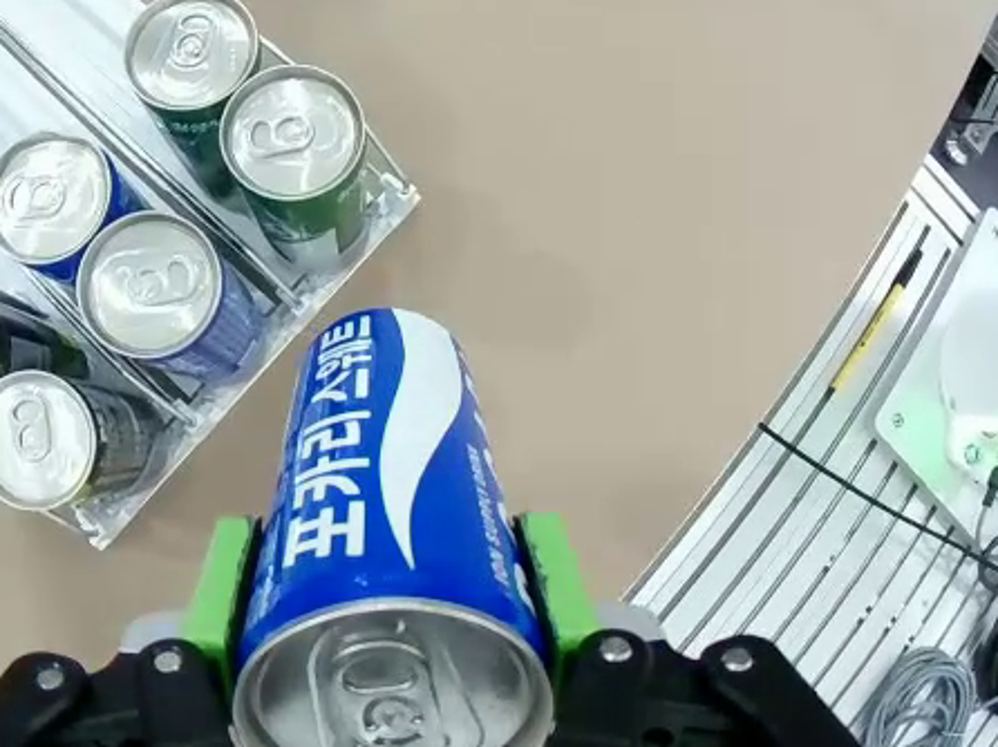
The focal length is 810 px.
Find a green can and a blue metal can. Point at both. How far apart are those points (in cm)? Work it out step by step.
Green can: at (292, 128), depth ~ 28.1 cm
Blue metal can: at (392, 689), depth ~ 10.7 cm
Difference across the image ~ 12.3 cm
Depth difference = 28.1 - 10.7 = 17.4 cm
Straight-line distance = sqrt(difference across the image**2 + depth difference**2) = sqrt(12.3**2 + 17.4**2) = 21.3 cm
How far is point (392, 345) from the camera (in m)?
0.181
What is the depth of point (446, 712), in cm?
10.7
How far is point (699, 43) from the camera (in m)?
0.448
